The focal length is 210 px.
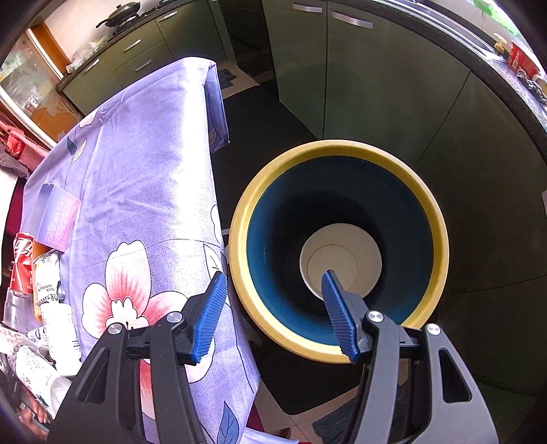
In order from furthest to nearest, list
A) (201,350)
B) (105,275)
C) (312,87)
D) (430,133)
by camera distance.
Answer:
(312,87), (430,133), (105,275), (201,350)

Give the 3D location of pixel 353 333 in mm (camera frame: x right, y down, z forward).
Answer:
(31, 42, 69)

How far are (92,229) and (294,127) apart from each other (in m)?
1.029

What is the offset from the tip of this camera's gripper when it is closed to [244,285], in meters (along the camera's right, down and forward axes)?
(-0.026, 0.021, 0.064)

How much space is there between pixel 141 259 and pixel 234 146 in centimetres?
97.3

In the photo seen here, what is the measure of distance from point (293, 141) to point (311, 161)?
2.655 ft

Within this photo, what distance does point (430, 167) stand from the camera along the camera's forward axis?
0.396 meters

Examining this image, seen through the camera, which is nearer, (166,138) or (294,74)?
(166,138)

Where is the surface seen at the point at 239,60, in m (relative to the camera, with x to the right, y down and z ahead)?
(-0.229, -1.184, 1.165)

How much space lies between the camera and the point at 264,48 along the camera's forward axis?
30.08 inches

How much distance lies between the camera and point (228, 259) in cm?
21.2

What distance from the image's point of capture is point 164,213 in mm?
190

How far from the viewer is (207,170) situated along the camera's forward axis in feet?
0.708

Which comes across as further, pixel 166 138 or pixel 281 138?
pixel 281 138

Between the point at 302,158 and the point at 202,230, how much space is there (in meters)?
0.145

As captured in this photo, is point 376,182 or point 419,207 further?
point 376,182

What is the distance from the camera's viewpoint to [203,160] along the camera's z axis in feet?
0.707

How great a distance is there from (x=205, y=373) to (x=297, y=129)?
42.73 inches

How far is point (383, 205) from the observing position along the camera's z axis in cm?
26.1

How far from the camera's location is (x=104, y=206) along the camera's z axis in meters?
0.208

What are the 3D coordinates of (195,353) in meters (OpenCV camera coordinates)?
(-0.027, 0.045, 0.060)

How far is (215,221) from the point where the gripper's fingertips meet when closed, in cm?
10.2

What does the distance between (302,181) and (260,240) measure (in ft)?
0.311

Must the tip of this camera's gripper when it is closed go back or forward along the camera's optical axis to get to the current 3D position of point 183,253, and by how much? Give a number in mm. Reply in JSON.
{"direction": "forward", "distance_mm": 45}

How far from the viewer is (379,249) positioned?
0.290 meters

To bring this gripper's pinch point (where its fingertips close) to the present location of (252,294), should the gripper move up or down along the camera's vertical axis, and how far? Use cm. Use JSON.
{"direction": "down", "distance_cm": 2.9}

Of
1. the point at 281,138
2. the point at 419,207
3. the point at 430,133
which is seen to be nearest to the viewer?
the point at 419,207
